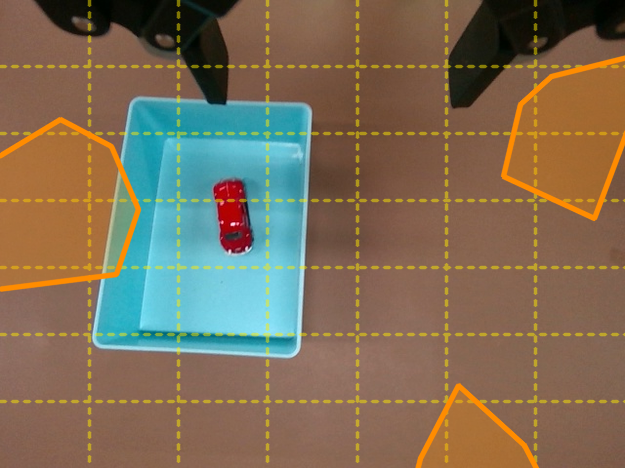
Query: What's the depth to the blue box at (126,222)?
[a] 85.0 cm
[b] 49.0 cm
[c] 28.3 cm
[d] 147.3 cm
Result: b
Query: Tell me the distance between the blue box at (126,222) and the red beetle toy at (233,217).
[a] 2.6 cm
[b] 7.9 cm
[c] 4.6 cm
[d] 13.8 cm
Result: d
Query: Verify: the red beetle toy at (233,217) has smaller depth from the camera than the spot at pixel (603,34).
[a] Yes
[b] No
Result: b
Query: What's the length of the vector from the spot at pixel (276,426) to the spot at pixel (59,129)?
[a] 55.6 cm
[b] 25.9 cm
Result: a
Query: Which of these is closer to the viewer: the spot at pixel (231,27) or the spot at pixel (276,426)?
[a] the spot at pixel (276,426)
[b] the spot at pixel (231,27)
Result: a
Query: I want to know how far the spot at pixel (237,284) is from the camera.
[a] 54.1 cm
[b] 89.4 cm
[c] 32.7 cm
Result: a
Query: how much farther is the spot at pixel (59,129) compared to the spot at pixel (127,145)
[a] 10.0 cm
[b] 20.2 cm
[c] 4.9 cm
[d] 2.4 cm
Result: a
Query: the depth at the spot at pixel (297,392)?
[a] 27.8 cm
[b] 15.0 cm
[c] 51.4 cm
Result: c
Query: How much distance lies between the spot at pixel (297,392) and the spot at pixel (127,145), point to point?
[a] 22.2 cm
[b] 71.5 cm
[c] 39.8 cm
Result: c
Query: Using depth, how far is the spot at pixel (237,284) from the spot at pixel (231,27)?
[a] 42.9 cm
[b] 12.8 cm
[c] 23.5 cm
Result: a
